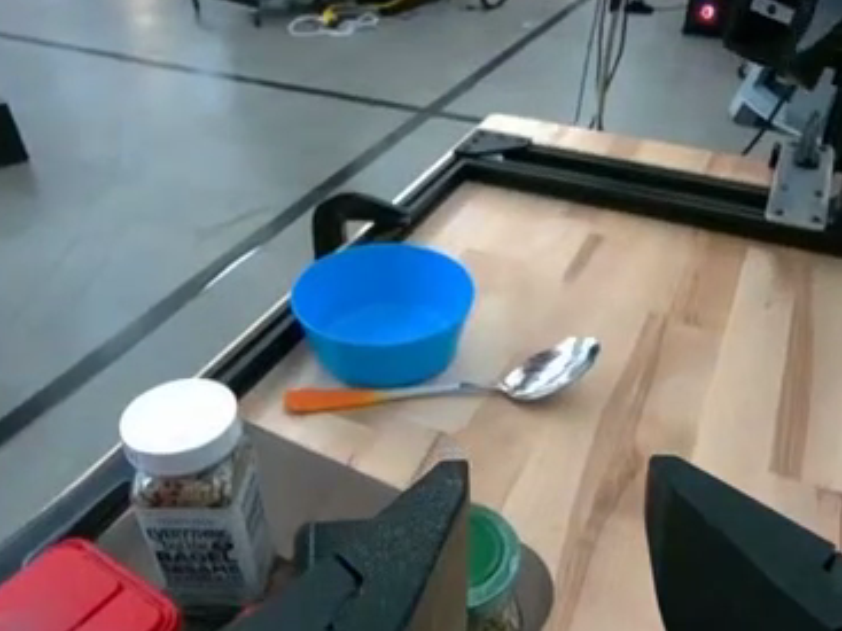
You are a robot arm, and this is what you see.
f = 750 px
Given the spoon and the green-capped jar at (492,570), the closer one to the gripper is the green-capped jar.
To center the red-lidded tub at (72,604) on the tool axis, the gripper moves 156 millimetres left and 112 millimetres down.
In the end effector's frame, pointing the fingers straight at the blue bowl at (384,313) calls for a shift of 87 millimetres left and 95 millimetres down.
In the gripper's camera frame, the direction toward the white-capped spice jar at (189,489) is down.
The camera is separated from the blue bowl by 529 millimetres.
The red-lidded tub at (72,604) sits 223 millimetres from the gripper's fingertips.
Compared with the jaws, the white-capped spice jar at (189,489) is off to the left.
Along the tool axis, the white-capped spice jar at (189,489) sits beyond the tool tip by 161 millimetres.
